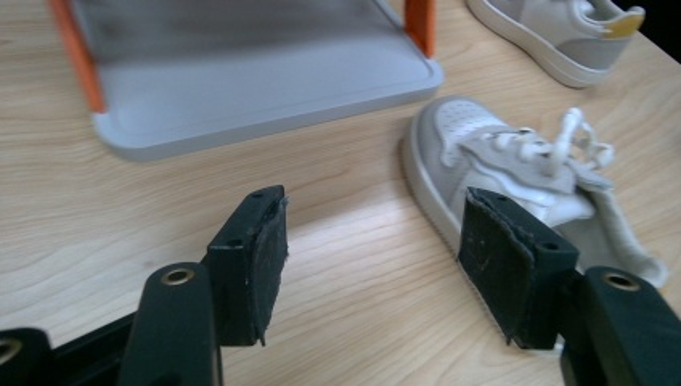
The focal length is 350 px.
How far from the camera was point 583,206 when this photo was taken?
171 mm

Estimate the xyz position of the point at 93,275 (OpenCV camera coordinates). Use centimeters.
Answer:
(-11.4, 3.8, 16.0)

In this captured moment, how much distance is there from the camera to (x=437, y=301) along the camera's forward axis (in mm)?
190

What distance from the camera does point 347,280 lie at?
0.608ft

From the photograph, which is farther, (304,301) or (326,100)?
(326,100)

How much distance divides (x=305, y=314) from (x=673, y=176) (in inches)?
13.11

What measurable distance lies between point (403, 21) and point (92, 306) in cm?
31.3

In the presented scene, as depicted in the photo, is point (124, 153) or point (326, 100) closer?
point (124, 153)

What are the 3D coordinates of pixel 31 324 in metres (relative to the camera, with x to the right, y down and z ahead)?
(-0.130, 0.055, 0.145)

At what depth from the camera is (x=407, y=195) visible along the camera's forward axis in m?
0.223

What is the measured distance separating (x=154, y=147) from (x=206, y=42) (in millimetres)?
96

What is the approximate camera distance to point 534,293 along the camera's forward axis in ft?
0.223

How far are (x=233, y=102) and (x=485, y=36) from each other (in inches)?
10.61

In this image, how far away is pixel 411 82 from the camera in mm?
266

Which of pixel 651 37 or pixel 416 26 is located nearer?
pixel 416 26

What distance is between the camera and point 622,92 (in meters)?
0.349

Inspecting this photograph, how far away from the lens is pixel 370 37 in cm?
28.6

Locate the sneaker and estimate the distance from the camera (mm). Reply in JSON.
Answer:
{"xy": [514, 161], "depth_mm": 172}
